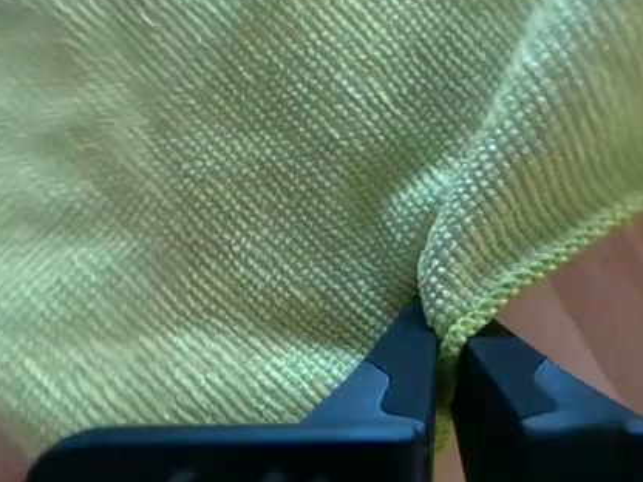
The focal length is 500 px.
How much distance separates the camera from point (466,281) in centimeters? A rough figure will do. Along the camera's viewing axis, point (466,281) is 10cm out.
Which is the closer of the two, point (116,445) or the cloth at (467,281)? Point (116,445) and the cloth at (467,281) differ in depth, and the closer of them is point (116,445).
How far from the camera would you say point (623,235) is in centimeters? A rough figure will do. From the lens, point (623,235) is about 10cm away.
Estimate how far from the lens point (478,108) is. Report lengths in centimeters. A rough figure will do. Point (478,108) appears at a camera distance of 10cm.
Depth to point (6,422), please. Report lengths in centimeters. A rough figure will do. From the viewpoint of this photo, point (6,422) is 12cm away.
